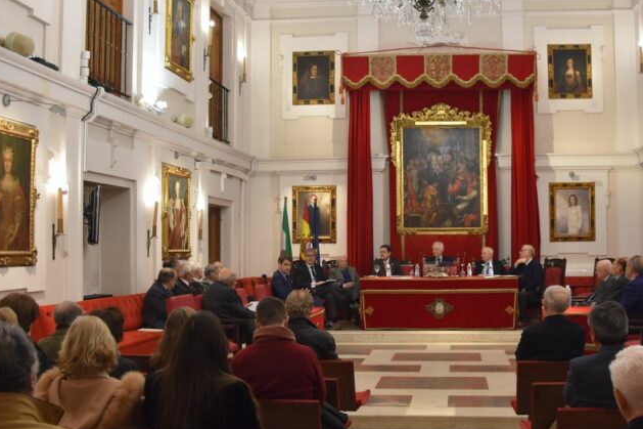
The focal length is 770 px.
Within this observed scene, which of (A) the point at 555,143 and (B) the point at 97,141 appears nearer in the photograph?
(B) the point at 97,141

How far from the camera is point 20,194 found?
784 cm

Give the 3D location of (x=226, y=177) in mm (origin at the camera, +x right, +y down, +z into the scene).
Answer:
(-1733, -672, 14375)

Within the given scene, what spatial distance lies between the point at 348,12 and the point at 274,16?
1.53 m

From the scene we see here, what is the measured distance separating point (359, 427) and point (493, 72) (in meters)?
9.48

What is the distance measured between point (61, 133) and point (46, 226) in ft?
3.40

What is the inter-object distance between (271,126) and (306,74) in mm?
1275

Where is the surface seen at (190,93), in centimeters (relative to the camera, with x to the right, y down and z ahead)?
(-209, -194, 1266)

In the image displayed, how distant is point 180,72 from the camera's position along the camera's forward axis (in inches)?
479

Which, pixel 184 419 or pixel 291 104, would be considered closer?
pixel 184 419

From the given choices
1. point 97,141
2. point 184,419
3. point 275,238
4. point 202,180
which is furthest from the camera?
point 275,238

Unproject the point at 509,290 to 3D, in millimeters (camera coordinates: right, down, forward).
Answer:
(2993, 1204, 12049)

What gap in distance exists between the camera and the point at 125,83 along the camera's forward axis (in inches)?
416

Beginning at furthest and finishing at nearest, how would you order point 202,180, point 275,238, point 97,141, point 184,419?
point 275,238 > point 202,180 > point 97,141 > point 184,419

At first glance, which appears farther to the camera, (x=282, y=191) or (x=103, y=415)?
(x=282, y=191)

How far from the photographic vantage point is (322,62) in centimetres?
1577

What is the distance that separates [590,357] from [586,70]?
12.2m

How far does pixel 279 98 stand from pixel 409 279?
5.48 m

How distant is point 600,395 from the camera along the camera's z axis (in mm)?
3833

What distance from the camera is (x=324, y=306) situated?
1294 cm

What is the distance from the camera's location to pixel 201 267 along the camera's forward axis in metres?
12.6

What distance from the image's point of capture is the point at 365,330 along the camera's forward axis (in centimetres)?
1219

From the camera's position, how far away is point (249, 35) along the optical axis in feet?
52.3
